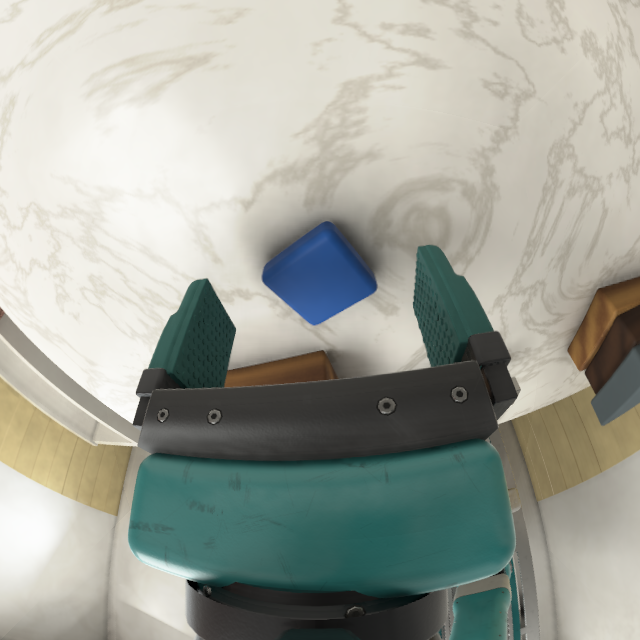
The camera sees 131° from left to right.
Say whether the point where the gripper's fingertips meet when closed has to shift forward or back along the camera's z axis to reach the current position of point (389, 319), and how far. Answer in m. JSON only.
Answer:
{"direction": "forward", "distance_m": 0.067}

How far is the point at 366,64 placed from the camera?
0.086 meters

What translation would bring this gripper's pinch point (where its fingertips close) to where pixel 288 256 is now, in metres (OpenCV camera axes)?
(-0.014, -0.019, 0.011)

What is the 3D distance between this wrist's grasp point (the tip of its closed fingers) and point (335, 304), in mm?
34

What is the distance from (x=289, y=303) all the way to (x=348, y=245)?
0.048m

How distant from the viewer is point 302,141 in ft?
0.371

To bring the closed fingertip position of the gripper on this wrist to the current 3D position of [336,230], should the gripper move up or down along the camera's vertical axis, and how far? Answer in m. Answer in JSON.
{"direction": "up", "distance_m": 0.032}

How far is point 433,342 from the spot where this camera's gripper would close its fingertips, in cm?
5.8

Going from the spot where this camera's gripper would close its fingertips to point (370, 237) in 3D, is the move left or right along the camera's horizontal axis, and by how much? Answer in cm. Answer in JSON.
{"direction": "right", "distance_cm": 3.1}

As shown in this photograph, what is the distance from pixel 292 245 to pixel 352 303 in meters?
0.048

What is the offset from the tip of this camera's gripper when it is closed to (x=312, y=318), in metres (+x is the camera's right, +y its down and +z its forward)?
(-0.002, 0.012, 0.039)

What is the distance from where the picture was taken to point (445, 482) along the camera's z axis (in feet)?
0.151

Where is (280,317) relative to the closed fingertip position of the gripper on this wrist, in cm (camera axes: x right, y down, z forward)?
(-2.5, 1.2, 6.2)

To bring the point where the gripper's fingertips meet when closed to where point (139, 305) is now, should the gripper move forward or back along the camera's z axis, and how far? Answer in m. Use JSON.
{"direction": "forward", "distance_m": 0.049}

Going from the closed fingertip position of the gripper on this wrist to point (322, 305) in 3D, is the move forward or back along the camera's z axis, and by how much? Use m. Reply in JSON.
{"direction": "forward", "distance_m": 0.032}

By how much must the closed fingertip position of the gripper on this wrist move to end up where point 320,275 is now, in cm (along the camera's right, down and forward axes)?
(0.3, -1.0, 1.7)

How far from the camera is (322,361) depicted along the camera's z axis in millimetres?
209

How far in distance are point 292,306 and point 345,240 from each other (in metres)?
0.049

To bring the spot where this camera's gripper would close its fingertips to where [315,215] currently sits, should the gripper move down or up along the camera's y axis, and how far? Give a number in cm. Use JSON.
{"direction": "up", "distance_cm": 4.2}

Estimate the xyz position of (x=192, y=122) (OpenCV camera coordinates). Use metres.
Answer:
(-0.061, -0.094, 0.101)
